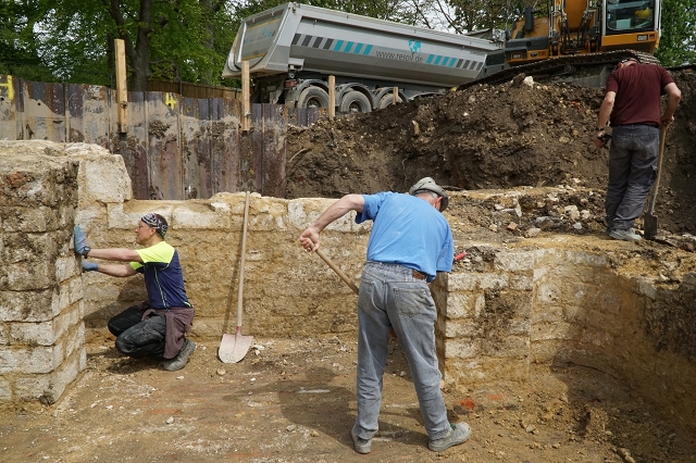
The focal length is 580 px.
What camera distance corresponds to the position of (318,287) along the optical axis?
5.79 m

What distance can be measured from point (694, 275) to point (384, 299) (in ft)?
7.41

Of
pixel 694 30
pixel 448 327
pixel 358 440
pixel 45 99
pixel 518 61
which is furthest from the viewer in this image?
pixel 694 30

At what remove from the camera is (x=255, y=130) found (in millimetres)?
10523

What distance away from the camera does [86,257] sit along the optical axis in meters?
4.73

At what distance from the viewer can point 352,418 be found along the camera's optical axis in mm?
4168

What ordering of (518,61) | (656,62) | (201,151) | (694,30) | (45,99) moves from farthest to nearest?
(694,30), (518,61), (201,151), (45,99), (656,62)

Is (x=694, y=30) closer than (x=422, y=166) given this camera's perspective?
No

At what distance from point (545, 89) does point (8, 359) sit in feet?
28.9

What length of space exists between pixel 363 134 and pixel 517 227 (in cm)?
616

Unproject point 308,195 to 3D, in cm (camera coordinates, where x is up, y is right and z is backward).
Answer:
(71, -77, -1126)

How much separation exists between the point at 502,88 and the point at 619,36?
4.19 metres

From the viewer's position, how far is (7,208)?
13.0 feet

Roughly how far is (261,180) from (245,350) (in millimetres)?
5845

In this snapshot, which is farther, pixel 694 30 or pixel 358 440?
pixel 694 30

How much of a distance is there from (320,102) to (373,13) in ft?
42.5

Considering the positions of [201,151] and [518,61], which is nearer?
[201,151]

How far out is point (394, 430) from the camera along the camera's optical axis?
13.1ft

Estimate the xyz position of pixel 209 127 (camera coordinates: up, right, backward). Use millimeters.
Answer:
(1775, -2370, -9883)

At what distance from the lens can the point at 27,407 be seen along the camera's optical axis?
413cm

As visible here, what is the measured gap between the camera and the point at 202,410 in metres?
4.26

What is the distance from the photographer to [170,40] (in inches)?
626

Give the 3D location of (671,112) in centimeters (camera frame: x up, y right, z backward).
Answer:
(115, 313, -560)
